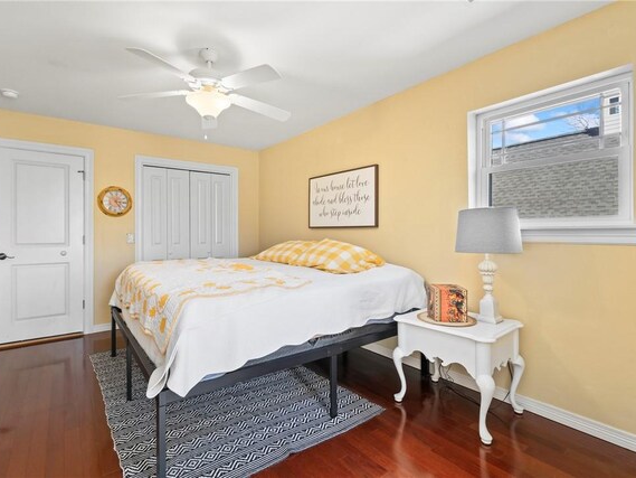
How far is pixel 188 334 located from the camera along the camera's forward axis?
57.0 inches

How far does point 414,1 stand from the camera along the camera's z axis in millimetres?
1777

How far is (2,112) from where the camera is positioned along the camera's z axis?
3.15m

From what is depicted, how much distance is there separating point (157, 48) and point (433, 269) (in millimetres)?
2536

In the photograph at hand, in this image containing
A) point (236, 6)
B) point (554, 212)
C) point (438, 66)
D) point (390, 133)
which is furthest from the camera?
point (390, 133)

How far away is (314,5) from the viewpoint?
179cm

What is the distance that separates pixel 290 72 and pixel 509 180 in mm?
1761

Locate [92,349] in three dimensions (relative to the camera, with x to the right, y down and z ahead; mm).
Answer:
(-2215, 1084, 3150)

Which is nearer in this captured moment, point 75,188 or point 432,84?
point 432,84

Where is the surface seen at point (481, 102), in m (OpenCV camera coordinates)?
(1.15, -0.97, 2.39)

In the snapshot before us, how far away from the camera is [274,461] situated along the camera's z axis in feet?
5.38

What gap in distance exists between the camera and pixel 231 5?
1.75 meters

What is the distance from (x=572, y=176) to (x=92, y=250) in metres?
4.41

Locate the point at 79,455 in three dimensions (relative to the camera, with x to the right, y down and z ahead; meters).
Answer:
(-1.23, 1.11, 1.65)

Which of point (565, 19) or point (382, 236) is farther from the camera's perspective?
point (382, 236)

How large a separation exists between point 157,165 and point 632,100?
14.1ft

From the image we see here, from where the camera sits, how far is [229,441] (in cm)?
178

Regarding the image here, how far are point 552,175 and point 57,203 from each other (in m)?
4.49

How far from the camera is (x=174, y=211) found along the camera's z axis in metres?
4.22

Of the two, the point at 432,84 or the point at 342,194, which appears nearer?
the point at 432,84

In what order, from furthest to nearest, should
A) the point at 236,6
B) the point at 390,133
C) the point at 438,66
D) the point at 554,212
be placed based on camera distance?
the point at 390,133 → the point at 438,66 → the point at 554,212 → the point at 236,6

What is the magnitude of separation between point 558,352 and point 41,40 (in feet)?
12.2

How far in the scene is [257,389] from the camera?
2.41 metres
